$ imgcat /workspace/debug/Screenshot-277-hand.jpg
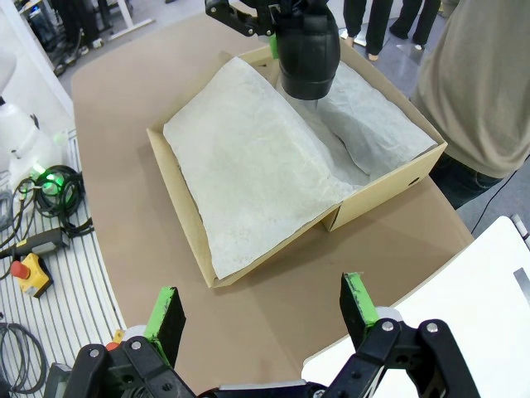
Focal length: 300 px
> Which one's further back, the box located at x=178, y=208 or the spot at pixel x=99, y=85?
the spot at pixel x=99, y=85
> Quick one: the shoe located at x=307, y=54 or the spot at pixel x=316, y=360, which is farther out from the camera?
the spot at pixel x=316, y=360
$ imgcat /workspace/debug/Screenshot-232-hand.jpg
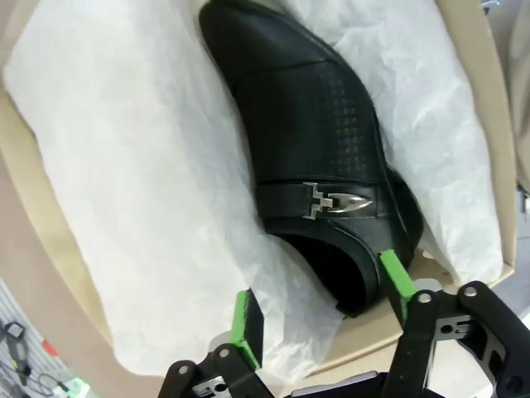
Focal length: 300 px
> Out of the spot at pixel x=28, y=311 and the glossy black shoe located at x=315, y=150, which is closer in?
the glossy black shoe located at x=315, y=150
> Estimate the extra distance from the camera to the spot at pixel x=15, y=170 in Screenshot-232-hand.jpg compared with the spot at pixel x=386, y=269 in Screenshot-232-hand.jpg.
8.7 centimetres
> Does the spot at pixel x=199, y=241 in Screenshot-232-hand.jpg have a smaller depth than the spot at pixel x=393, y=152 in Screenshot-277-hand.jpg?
yes
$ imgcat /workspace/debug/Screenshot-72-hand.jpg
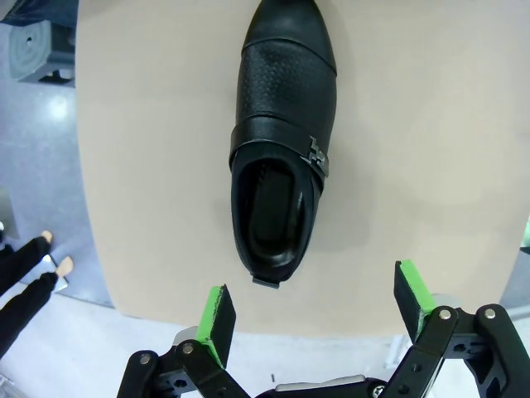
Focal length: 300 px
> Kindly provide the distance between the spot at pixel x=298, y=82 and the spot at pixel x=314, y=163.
7.0 centimetres
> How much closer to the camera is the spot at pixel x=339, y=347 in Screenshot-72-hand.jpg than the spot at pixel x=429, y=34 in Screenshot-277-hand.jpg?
62.4 centimetres
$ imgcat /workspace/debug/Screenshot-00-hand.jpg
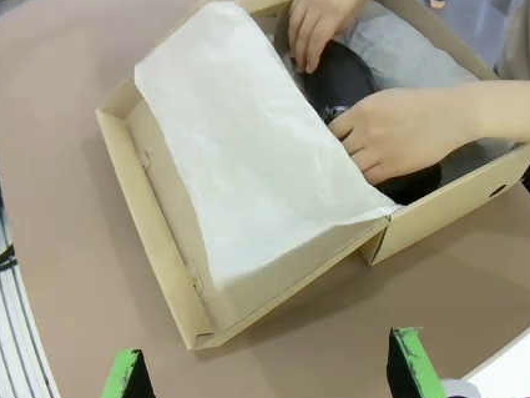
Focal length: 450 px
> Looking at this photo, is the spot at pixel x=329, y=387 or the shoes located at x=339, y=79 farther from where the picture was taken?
the shoes located at x=339, y=79
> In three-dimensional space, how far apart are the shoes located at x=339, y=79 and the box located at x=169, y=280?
28.3 centimetres
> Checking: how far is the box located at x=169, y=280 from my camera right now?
44.2 centimetres
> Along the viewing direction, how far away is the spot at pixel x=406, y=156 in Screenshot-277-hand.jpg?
42.9 centimetres
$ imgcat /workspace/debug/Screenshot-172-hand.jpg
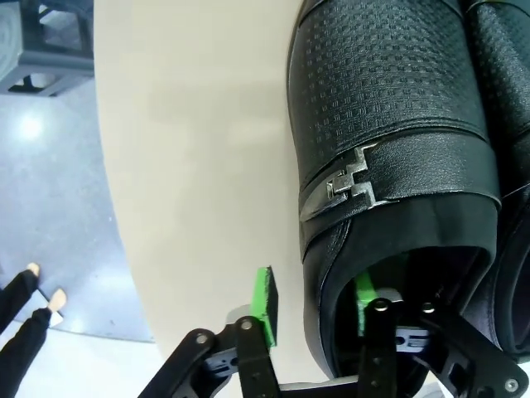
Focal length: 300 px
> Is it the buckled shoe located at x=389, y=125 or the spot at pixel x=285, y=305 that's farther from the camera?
the spot at pixel x=285, y=305
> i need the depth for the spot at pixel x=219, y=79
15.5 centimetres
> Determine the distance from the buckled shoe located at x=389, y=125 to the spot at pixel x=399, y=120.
0.4 centimetres
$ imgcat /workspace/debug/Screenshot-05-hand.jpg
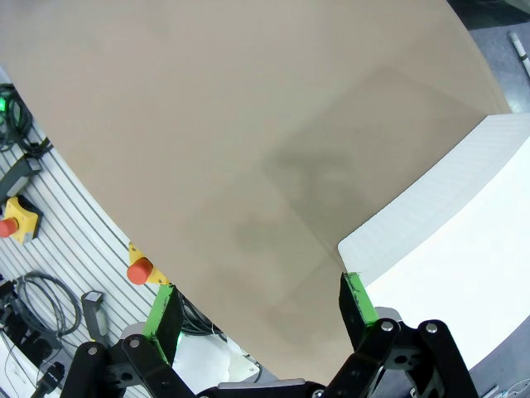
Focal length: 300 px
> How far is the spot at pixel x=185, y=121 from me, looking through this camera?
36.4 centimetres
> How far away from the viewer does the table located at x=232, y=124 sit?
36.5 centimetres
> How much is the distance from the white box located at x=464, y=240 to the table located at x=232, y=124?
30.1 centimetres
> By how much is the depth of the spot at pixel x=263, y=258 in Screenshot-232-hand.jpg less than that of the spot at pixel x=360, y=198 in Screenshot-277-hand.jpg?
19.5 centimetres
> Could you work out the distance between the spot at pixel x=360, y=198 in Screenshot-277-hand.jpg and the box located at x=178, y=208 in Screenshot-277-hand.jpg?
27.2 centimetres
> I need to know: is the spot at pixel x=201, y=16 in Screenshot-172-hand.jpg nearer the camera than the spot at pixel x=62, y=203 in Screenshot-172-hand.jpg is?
yes
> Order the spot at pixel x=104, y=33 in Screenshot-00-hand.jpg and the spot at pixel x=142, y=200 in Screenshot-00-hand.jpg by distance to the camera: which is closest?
the spot at pixel x=142, y=200 in Screenshot-00-hand.jpg
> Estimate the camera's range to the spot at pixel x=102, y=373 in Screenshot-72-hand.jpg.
187.6 centimetres
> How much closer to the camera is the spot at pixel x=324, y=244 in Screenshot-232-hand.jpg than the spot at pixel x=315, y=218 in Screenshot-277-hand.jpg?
15.8 centimetres
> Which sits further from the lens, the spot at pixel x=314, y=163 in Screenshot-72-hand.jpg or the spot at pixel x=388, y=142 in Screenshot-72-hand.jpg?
the spot at pixel x=388, y=142 in Screenshot-72-hand.jpg
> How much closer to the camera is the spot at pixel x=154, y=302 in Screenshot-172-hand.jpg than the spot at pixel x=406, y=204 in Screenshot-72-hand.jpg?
11.0 centimetres
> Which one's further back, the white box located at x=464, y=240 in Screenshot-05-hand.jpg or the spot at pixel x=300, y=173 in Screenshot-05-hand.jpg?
the spot at pixel x=300, y=173 in Screenshot-05-hand.jpg
